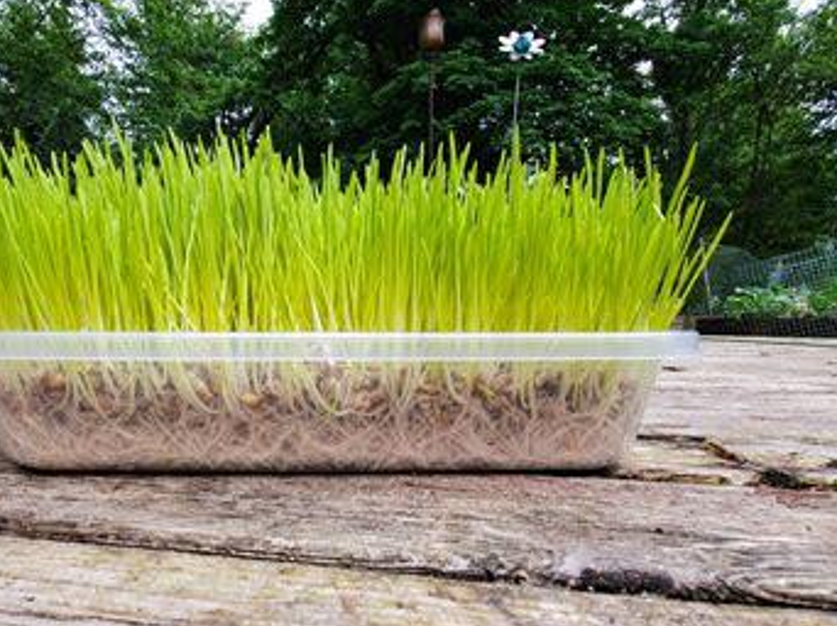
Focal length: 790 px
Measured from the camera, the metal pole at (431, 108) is 2.53 metres away.
